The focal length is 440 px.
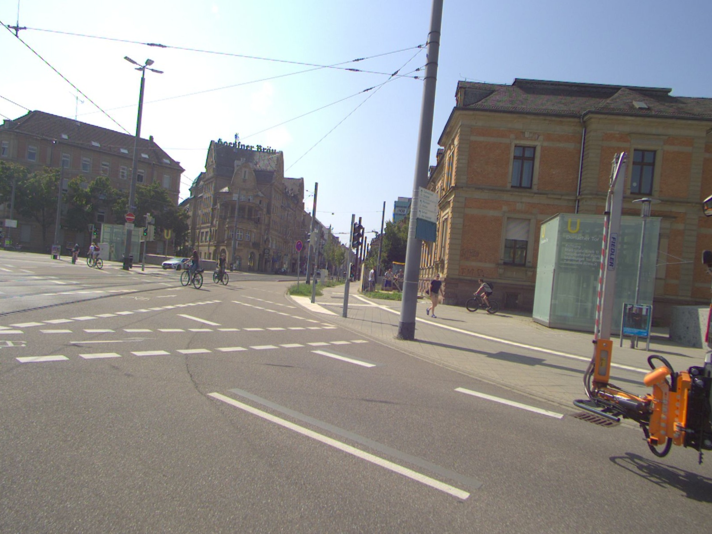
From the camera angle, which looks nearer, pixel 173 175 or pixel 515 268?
pixel 515 268

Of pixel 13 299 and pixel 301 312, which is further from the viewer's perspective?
pixel 301 312

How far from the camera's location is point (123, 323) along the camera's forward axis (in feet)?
28.6

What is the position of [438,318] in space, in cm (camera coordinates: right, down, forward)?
(311, 189, 1654)

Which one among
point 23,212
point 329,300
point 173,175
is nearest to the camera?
point 329,300

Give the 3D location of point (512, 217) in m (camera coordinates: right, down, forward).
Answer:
(8.97, -2.73, 25.49)

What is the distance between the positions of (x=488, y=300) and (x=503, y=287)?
3.15 metres

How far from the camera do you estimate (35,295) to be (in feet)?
37.3

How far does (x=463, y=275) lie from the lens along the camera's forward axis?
25467 mm

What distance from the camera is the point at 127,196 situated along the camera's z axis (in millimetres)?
61527

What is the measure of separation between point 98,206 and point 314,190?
1755 inches

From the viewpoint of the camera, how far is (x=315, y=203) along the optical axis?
32001mm

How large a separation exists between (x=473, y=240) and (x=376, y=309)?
373 inches

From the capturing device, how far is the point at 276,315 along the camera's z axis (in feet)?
45.4

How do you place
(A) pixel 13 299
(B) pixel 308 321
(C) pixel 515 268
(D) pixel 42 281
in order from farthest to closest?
(C) pixel 515 268
(D) pixel 42 281
(B) pixel 308 321
(A) pixel 13 299

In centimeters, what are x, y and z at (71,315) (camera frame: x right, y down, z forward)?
(-577, 96, 876)

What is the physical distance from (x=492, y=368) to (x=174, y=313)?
7.83 metres

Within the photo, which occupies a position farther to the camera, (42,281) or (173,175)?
(173,175)

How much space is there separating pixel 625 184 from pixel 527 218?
22179mm

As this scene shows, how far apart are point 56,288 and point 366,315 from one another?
33.4 feet

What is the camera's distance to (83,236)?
65.5 metres

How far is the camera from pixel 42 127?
62.5 metres

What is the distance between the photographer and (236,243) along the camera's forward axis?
71.1m
